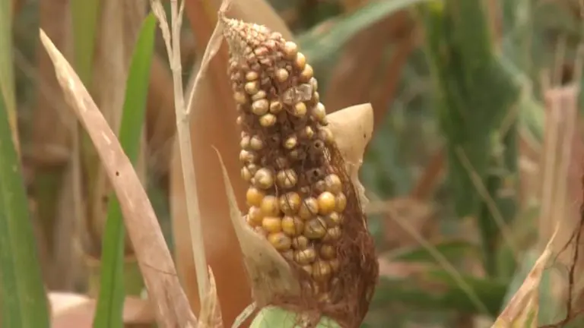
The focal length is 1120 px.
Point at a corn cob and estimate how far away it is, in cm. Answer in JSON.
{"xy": [293, 162], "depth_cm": 48.2}
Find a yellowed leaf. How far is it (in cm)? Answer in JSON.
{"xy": [353, 139], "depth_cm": 51.8}
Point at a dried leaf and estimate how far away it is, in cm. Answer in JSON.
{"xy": [259, 255], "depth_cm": 48.1}
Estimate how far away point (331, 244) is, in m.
0.495
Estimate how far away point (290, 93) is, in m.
0.466
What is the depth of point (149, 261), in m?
0.506
